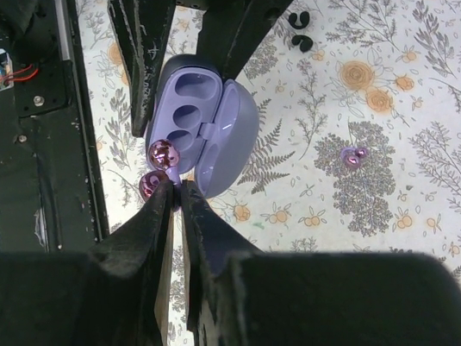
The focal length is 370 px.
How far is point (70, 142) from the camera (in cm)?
47.8
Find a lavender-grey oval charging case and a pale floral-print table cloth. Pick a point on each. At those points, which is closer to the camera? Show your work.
Lavender-grey oval charging case: pixel (204, 115), depth ~ 17.4 cm
Pale floral-print table cloth: pixel (413, 84), depth ~ 44.4 cm
Depths: 17.4 < 44.4
Closer: lavender-grey oval charging case
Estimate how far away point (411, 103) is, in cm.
43.7
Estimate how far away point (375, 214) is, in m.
0.405
